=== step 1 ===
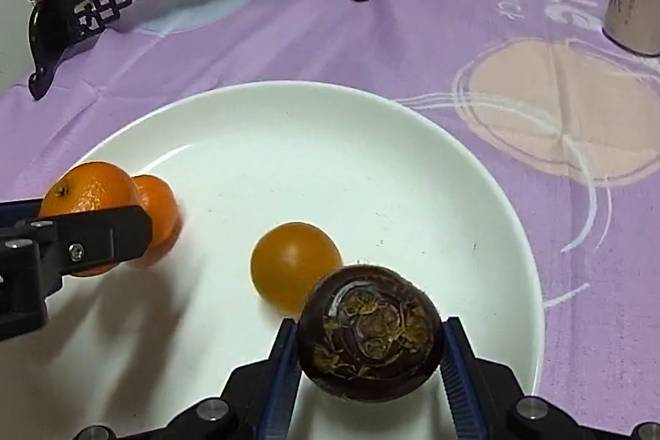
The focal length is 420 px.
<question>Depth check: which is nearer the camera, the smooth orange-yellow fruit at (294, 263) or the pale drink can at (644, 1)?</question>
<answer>The smooth orange-yellow fruit</answer>
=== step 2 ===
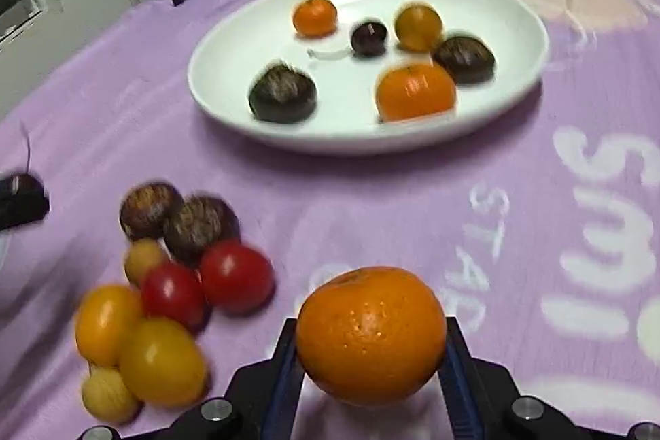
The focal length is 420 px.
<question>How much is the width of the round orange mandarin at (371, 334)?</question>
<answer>Approximately 3.9 centimeters</answer>
